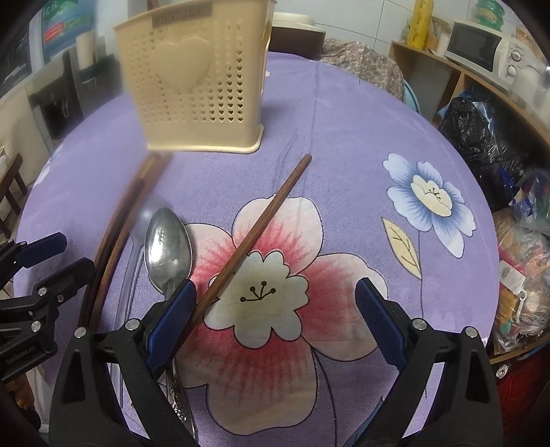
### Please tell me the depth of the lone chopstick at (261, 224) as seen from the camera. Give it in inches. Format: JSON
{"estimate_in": 6.1}

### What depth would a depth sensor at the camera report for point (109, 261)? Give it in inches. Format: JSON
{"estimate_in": 4.7}

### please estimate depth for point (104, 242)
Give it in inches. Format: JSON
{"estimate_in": 5.1}

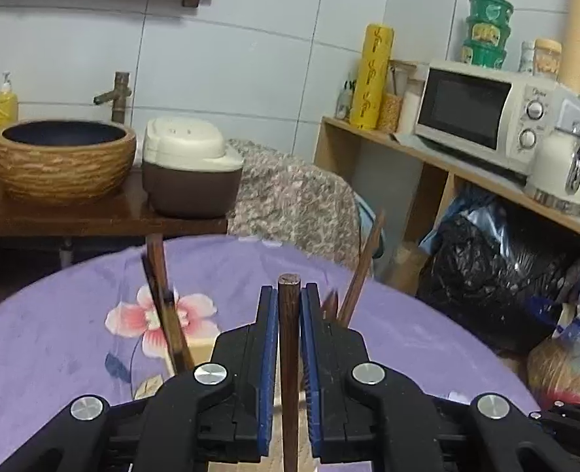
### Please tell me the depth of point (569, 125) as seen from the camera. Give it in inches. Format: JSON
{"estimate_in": 30.1}

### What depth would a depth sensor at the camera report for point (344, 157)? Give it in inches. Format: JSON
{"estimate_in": 60.7}

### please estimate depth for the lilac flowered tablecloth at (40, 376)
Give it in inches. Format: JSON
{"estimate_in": 14.9}

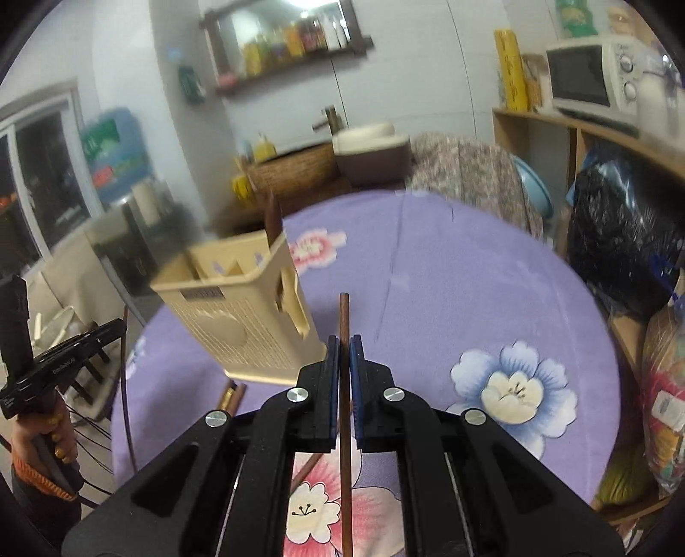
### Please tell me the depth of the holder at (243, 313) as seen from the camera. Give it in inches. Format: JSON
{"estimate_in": 8.0}

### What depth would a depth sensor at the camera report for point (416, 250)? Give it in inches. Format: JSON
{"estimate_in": 16.6}

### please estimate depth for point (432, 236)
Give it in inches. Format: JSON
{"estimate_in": 17.3}

